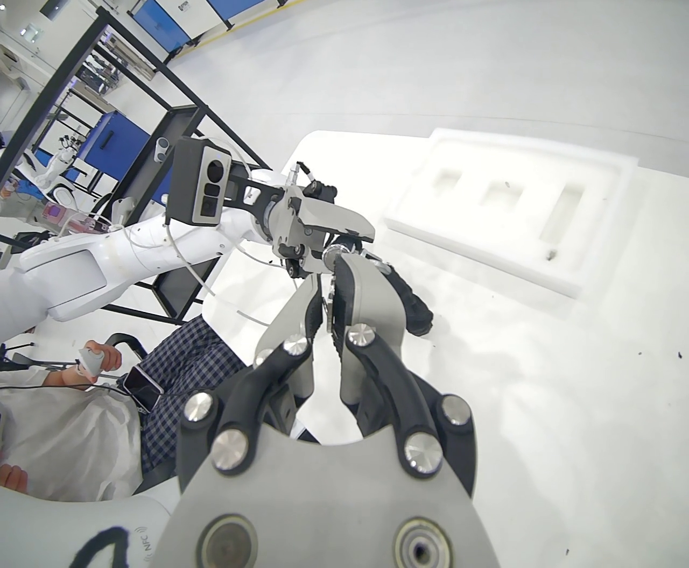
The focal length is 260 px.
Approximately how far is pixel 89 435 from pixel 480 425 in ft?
2.748

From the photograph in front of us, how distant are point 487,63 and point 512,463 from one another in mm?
1638

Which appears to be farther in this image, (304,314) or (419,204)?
(419,204)

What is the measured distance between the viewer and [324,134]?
0.671 m

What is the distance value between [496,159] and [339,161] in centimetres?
33.9

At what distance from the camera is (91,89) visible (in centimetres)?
383.1

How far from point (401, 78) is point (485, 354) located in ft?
5.412

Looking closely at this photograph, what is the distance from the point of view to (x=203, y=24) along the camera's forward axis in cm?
362.5

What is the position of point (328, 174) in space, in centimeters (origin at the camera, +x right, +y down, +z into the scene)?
(-1.6, -23.7, 61.7)

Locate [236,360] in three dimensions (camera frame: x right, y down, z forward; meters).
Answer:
(-0.267, 0.238, 0.688)

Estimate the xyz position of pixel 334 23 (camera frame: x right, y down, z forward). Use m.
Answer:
(-0.003, -2.135, 2.067)

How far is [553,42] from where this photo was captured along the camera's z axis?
3.399 ft

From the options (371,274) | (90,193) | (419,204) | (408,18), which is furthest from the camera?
(90,193)

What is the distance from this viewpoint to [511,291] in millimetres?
359

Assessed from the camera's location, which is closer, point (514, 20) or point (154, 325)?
point (514, 20)

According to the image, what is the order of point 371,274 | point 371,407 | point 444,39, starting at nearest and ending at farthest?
point 371,407 → point 371,274 → point 444,39

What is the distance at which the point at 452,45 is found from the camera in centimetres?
132.0

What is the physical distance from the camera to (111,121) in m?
1.391

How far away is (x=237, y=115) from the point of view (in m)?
2.304

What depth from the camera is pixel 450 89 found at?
122.8cm

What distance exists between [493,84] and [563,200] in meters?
1.179

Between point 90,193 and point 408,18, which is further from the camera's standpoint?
point 90,193

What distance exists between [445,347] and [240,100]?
9.463ft
